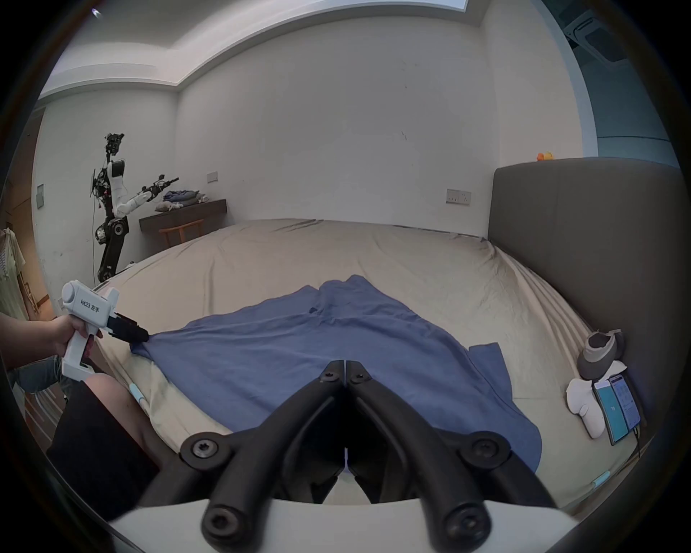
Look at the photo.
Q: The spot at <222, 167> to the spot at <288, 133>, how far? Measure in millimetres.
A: 765 mm
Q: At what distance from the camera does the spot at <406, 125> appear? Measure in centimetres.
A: 107.8 cm
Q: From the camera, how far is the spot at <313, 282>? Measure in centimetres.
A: 58.3 cm
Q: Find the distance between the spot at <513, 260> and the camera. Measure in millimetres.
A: 769 mm
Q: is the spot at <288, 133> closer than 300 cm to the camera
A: yes
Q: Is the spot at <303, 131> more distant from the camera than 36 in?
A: yes
